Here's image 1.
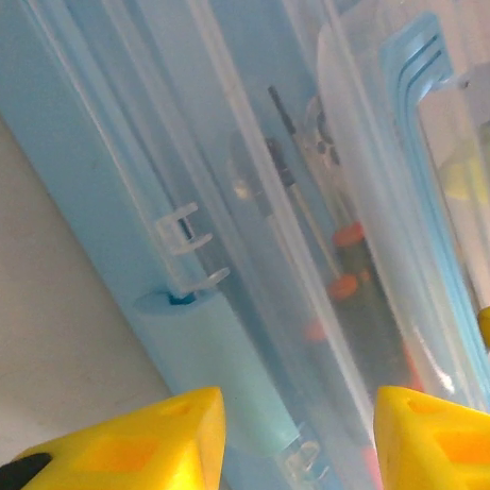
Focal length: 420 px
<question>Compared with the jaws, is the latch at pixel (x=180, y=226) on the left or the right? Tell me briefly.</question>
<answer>Confirmed: left.</answer>
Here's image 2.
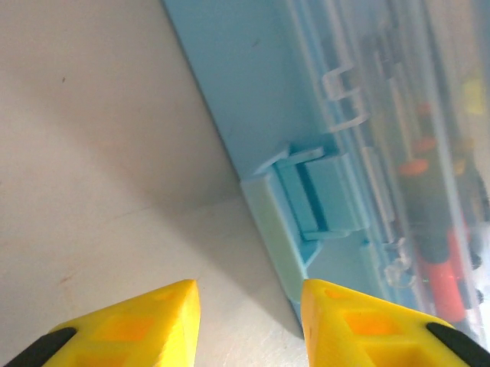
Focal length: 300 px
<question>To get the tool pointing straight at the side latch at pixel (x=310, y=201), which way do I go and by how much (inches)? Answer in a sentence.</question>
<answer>Shift 1.0 inches to the right and 0.4 inches up.</answer>
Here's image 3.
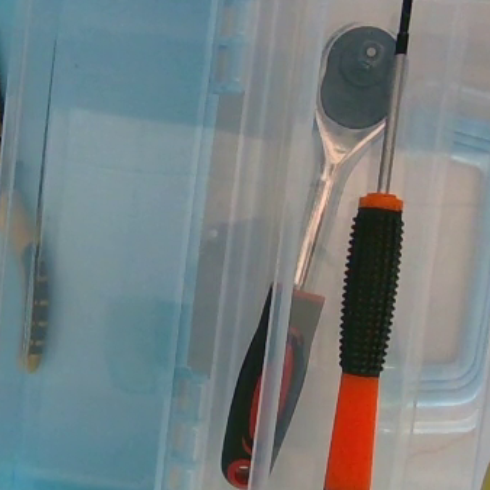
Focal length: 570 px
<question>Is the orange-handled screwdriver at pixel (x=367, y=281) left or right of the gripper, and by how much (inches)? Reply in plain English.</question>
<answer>For the orange-handled screwdriver at pixel (x=367, y=281): 1.7 inches to the right.</answer>
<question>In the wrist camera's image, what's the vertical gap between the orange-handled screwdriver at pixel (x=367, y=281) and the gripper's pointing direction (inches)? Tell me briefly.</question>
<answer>Roughly 0.3 inches up.</answer>
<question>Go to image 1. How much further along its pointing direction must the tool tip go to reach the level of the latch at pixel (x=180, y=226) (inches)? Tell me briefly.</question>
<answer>Looks like 1.2 inches.</answer>
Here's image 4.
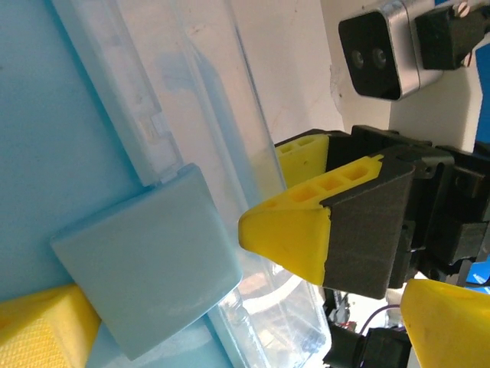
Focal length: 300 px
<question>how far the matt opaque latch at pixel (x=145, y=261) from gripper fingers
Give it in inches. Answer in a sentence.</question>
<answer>The matt opaque latch at pixel (x=145, y=261) is 1.4 inches away.</answer>
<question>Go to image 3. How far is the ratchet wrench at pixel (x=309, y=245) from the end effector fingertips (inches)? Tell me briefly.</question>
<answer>4.0 inches, roughly.</answer>
